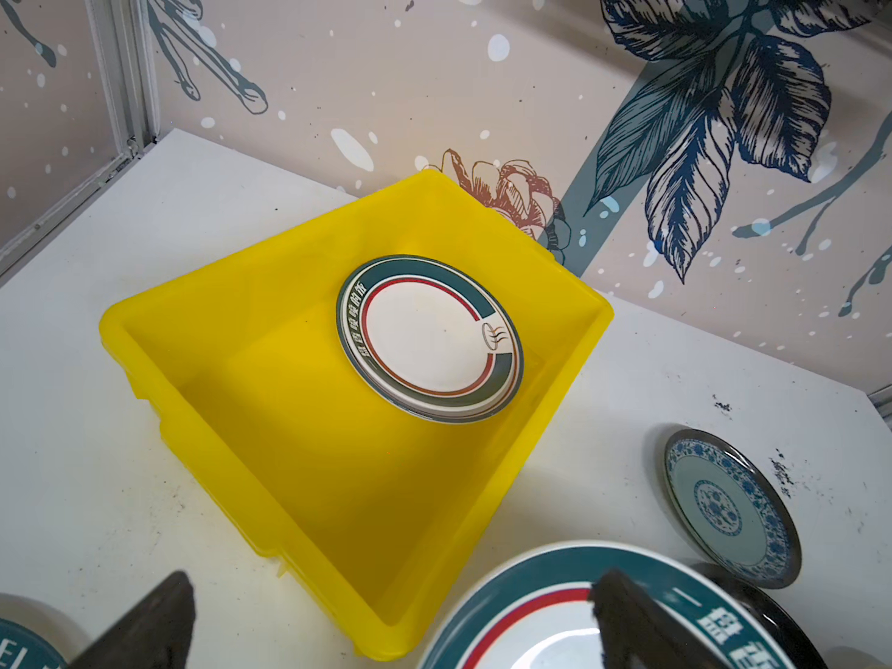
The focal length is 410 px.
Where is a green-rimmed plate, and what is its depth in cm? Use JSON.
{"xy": [425, 330], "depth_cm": 42.4}
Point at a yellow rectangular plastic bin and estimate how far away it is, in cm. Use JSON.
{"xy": [360, 490], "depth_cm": 32.5}
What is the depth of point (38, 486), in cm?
26.7
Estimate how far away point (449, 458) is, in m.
0.37
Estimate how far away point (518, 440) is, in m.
0.30
